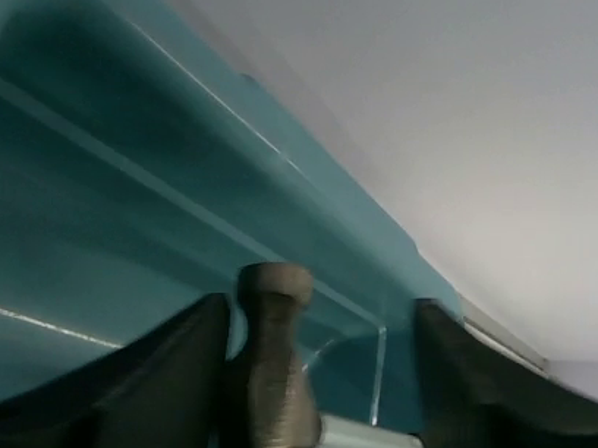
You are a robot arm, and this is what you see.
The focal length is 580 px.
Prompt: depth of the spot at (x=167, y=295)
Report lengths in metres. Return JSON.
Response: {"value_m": 0.241}

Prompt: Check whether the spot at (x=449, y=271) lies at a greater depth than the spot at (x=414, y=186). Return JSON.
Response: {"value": true}

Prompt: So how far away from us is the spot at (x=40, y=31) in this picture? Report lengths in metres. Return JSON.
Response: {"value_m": 0.130}

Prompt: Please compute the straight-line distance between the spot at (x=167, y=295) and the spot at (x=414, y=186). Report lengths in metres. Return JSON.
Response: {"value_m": 0.189}

